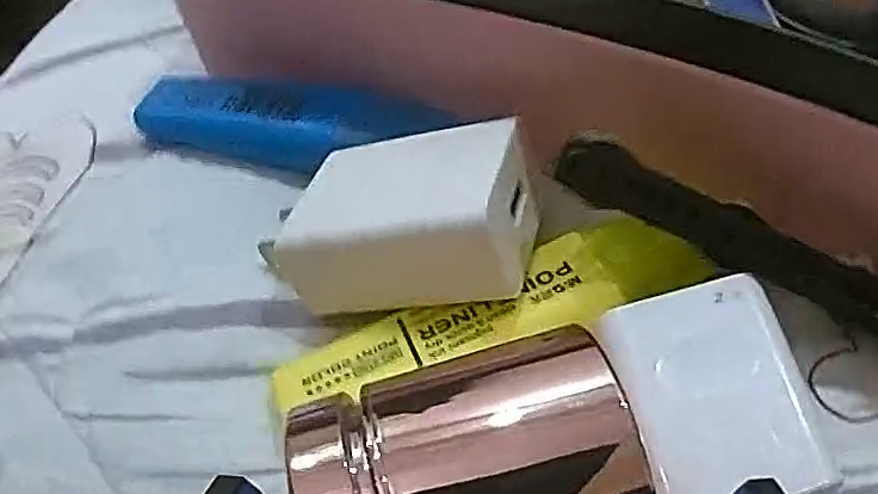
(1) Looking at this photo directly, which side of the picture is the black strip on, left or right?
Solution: Right.
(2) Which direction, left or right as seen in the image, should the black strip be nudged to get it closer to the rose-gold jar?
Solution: Left.
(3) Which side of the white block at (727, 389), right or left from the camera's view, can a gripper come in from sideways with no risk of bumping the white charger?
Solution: Right.
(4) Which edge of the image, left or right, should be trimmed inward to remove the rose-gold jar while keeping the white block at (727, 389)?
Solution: Left.
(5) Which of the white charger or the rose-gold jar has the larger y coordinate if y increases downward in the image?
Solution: The rose-gold jar.
